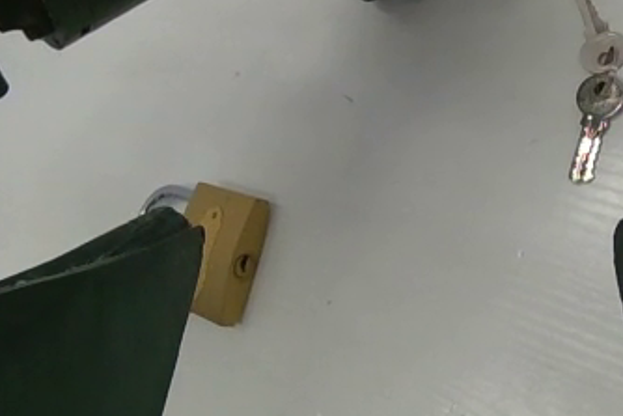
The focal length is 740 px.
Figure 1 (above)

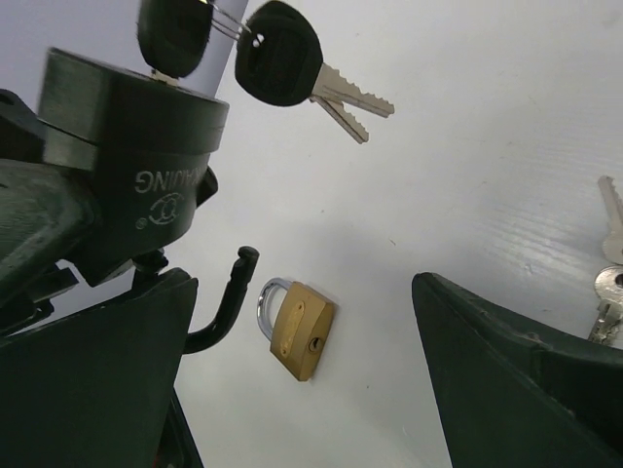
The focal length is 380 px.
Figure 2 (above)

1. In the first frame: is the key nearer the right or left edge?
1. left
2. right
2
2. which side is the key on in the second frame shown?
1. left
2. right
2
